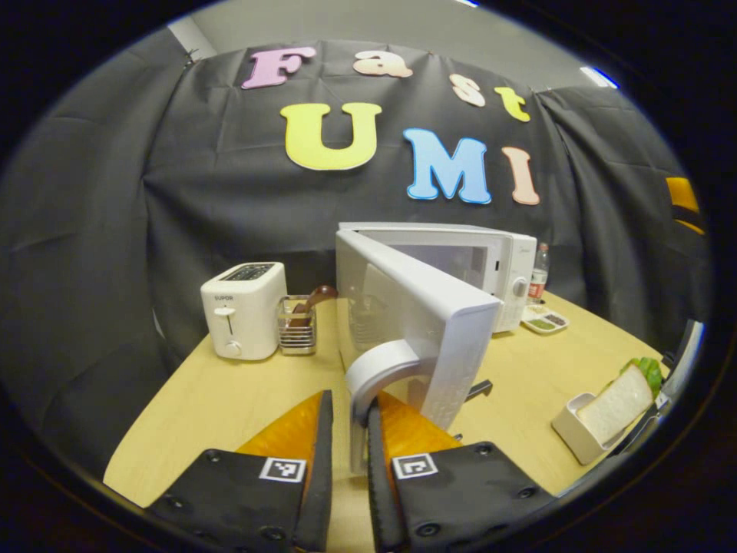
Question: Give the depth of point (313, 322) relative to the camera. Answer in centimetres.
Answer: Close to 49.0 centimetres.

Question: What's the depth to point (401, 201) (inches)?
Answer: I'd say 32.1 inches.

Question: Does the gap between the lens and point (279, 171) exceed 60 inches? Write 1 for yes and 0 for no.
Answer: 0

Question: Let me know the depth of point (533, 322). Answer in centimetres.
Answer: The depth is 58.1 centimetres.

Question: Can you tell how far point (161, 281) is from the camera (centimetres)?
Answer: About 64.7 centimetres from the camera.

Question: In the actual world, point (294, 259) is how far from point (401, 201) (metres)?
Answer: roughly 0.430 metres

